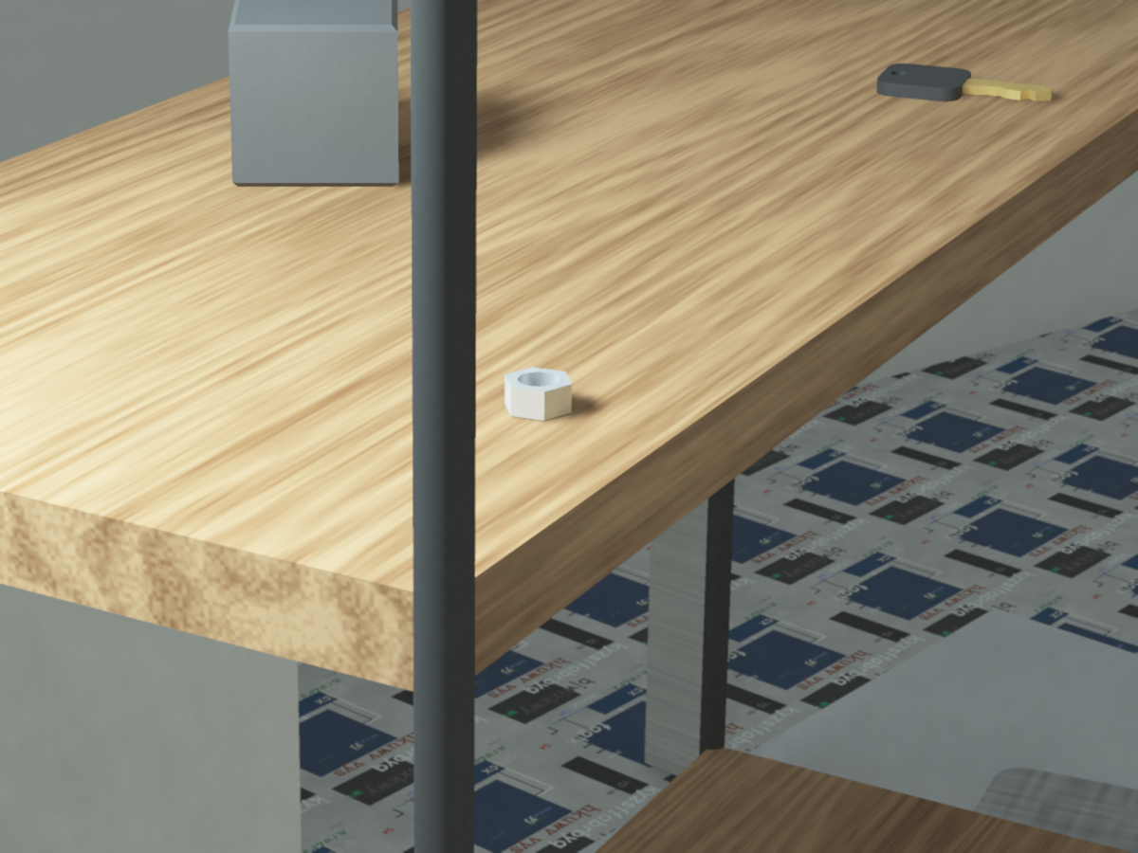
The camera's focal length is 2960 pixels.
<question>I'd like to know which is nearer the camera: the nut at column 538, row 394 or the key at column 949, row 84.
[A] the nut
[B] the key</question>
<answer>[A] the nut</answer>
<question>How far does the cube at column 314, row 93 sit from the key at column 949, row 84?
[A] 15 centimetres
[B] 4 centimetres
[C] 7 centimetres</question>
<answer>[A] 15 centimetres</answer>
<question>Give me the width of the nut at column 538, row 394, please. [cm] A rough figure will do.</question>
<answer>1 centimetre</answer>
